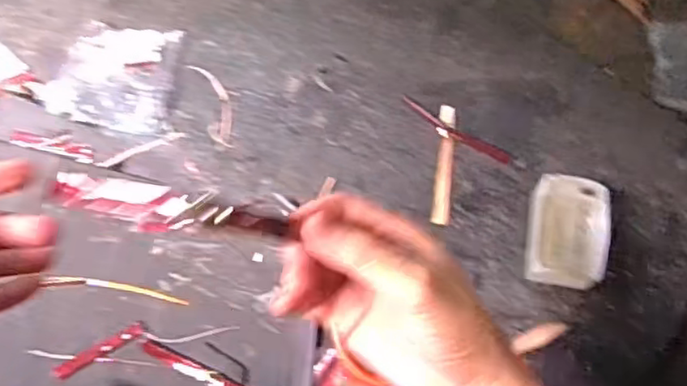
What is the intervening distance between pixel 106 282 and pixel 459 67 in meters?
0.452

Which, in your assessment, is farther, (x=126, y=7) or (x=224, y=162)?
(x=126, y=7)

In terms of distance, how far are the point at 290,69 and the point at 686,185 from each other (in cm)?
45.0

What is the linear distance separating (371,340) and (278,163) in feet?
1.219

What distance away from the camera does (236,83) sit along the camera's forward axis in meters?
0.731

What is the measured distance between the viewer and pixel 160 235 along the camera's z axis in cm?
68.8

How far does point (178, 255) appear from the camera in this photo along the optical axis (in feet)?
2.229

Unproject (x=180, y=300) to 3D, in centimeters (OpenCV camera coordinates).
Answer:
(-16.7, 11.0, 66.0)

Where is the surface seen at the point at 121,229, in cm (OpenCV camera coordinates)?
(-23.5, 3.8, 68.3)

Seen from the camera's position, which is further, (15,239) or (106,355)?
(106,355)

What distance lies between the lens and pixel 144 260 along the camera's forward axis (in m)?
0.674

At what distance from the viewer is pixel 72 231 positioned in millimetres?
669

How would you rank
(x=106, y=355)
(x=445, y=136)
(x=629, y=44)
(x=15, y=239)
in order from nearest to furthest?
(x=15, y=239) < (x=106, y=355) < (x=445, y=136) < (x=629, y=44)

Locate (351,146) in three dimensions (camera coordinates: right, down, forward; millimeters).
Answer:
(9, -52, 713)

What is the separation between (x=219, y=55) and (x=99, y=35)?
0.489 ft

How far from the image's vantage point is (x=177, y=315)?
0.655 meters

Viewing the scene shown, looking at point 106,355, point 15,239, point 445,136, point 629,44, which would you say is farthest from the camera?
point 629,44

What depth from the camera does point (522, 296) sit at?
0.653m

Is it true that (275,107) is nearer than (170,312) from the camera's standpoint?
No

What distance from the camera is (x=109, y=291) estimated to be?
0.654 m

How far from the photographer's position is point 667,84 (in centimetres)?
74.8

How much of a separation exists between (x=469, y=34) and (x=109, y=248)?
1.546 ft

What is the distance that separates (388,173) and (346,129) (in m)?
0.071
